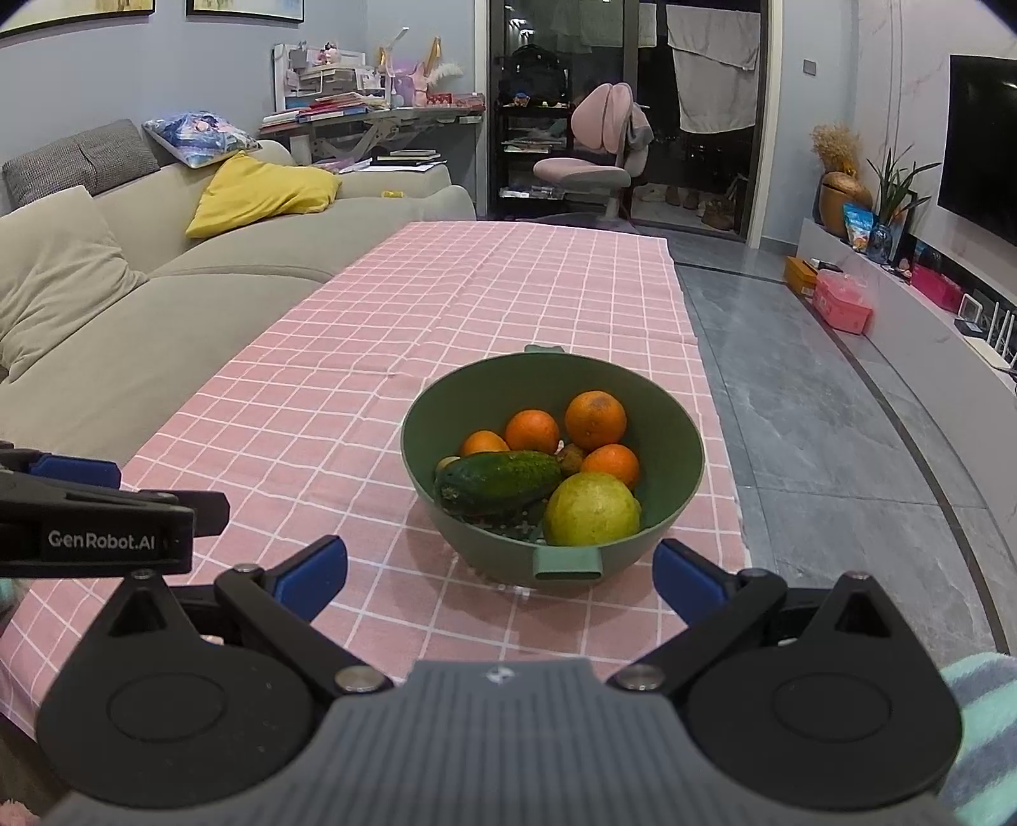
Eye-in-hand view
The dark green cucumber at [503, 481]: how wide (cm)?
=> About 3.9 cm.
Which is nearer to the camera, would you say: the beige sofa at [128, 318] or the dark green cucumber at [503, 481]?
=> The dark green cucumber.
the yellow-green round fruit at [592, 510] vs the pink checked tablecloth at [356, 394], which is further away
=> The pink checked tablecloth.
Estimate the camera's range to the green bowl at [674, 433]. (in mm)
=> About 325 mm.
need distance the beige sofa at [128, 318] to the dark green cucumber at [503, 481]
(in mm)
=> About 839 mm.
